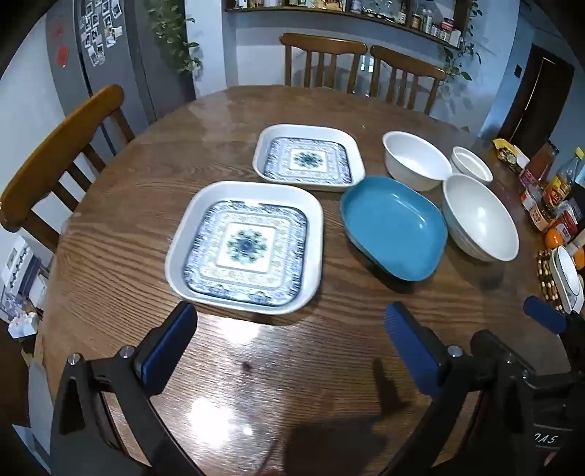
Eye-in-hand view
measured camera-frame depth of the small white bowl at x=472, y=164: 26.9 centimetres
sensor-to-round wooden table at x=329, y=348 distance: 16.7 centimetres
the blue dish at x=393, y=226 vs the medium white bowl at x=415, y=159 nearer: The blue dish
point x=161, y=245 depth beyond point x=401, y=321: 12.5 centimetres
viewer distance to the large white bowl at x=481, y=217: 23.1 centimetres
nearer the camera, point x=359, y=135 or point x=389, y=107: Point x=359, y=135
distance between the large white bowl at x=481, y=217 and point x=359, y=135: 24.6 centimetres
